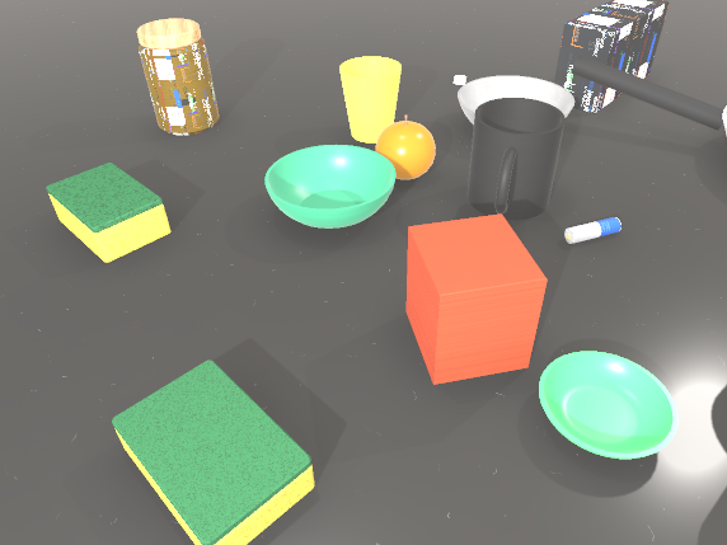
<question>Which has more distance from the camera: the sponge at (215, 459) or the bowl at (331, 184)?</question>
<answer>bowl</answer>
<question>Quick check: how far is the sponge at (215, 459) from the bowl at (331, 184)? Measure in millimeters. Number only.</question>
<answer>334</answer>
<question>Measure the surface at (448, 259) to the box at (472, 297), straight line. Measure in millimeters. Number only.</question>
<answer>33</answer>
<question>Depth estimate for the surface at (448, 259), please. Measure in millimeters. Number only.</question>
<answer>376</answer>
